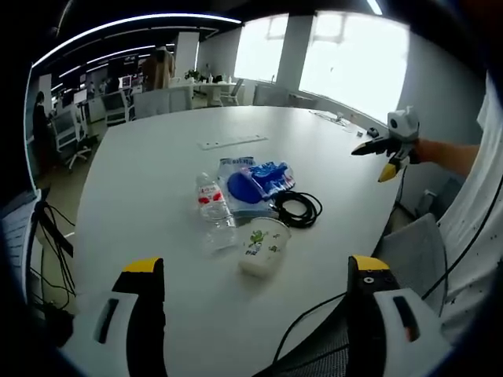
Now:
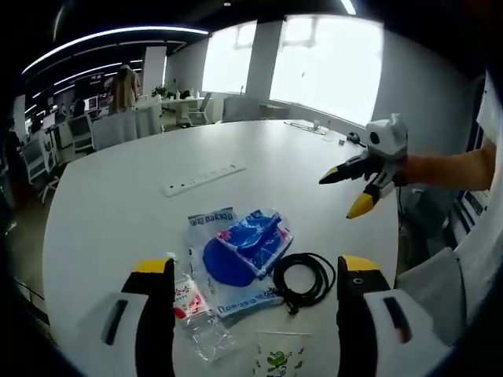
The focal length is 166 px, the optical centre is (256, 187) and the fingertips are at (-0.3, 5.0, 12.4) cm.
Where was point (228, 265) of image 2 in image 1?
[244, 189]
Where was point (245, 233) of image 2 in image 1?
[259, 169]
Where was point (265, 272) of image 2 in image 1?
[269, 197]
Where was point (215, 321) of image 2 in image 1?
[227, 209]
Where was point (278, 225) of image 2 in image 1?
[285, 171]
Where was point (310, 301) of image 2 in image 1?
[300, 223]
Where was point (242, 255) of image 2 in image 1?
[255, 179]
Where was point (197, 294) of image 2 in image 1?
[220, 192]
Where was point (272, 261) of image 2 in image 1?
[275, 192]
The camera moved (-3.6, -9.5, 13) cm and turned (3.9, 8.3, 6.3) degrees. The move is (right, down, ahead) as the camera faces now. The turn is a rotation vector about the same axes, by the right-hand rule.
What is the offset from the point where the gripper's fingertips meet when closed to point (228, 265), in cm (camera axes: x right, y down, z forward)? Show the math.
Same point in image 1: (244, 189)
Lens distortion: too large to triangulate
Estimated depth ≈ 24.7 cm
Right of the camera ≈ -4.5 cm
Down from the camera ≈ 12.8 cm
From the fingertips = (right, down, depth) − fingertips = (-4.5, 12.8, 24.7) − (-0.3, 5.0, 12.4) = (-4.2, 7.8, 12.3) cm
Between the fingers? no
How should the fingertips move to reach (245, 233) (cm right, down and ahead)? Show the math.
Same point in image 1: (259, 169)
Lens distortion: small
Without the rotation = (259, 169) rotated by (-3.9, -8.3, -6.3) degrees = (234, 181)
Disparity in y = 181 − 233 = -52 px
Pixels from centre = 181 − 187 = -6 px
Depth = (focal length × move down − pixels from centre × move ahead) / disparity = (166 × (-9.5) − (-6) × 13) / (-52) = (-1577 − (-78)) / (-52) = -1499 / (-52) = 28.8 cm
Right of the camera ≈ -1.9 cm
Down from the camera ≈ 8.4 cm
From the fingertips = (right, down, depth) − fingertips = (-1.9, 8.4, 28.8) − (-0.3, 5.0, 12.4) = (-1.6, 3.4, 16.4) cm
Between the fingers? no
